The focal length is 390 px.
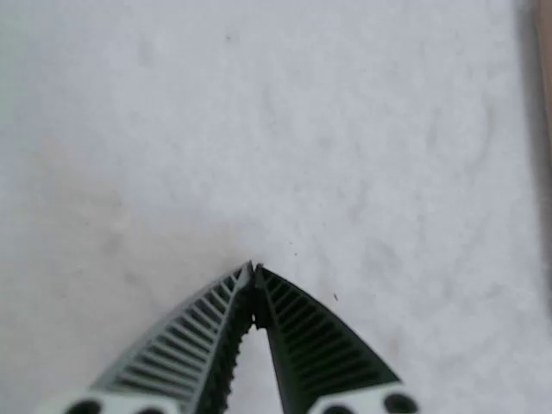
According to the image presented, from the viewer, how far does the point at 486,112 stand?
0.429 ft

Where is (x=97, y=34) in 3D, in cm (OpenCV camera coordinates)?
(-6.2, -6.0, 13.5)

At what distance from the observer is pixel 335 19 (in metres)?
0.132

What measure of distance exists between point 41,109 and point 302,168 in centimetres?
9.3

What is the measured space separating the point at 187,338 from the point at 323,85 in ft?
0.297

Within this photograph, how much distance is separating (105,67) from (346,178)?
91 millimetres

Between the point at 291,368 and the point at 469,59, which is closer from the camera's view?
the point at 291,368

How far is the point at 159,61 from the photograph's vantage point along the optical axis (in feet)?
0.440

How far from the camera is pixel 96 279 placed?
0.137 meters

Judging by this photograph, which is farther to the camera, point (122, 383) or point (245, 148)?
point (245, 148)

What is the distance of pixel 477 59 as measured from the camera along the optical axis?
0.428ft

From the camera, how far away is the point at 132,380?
8.2 cm

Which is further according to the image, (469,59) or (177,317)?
(469,59)

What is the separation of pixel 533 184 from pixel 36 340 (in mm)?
180

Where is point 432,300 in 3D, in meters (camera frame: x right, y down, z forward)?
(0.053, 0.032, 0.133)

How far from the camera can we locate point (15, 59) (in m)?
0.136

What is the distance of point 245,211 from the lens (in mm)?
135

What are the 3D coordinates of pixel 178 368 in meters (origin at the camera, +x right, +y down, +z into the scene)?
(-0.021, 0.035, 0.086)

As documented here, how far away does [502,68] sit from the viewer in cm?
13.0

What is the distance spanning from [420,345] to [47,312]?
131mm

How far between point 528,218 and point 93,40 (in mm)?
160
